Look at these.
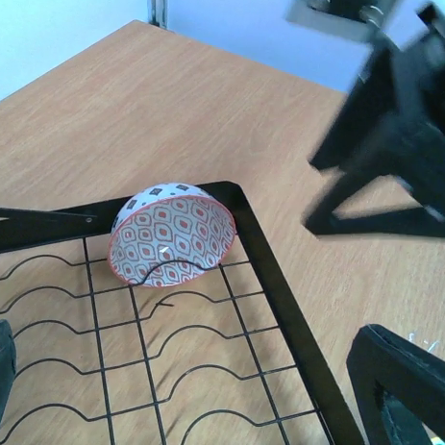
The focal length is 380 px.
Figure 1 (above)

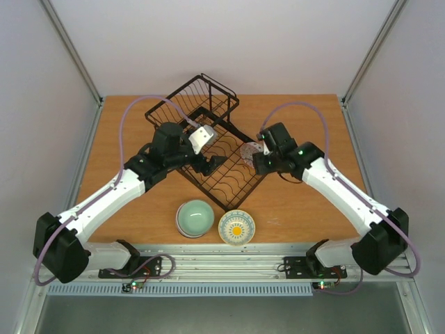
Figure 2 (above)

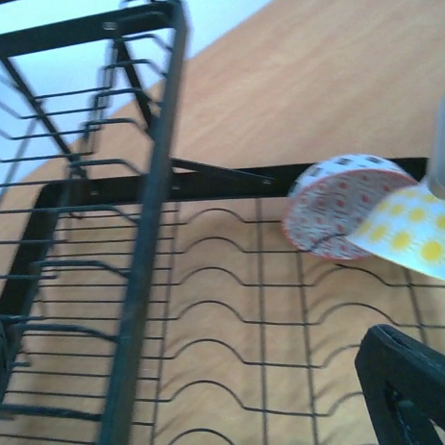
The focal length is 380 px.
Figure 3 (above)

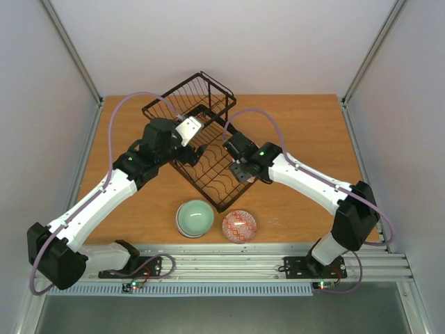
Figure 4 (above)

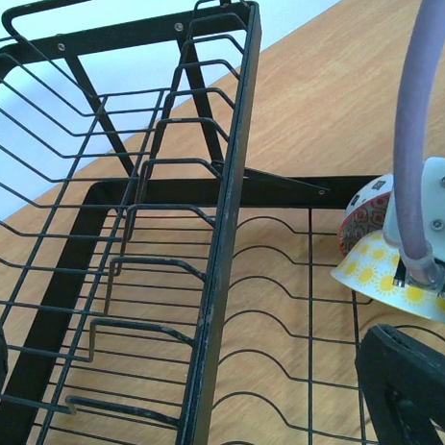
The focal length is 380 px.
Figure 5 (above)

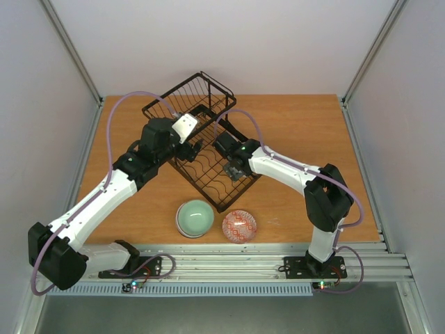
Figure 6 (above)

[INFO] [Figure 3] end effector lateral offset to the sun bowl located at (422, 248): right: 0.128 meters
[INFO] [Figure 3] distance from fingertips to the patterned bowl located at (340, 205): 0.268 meters
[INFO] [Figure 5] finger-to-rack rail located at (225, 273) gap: 0.050 meters
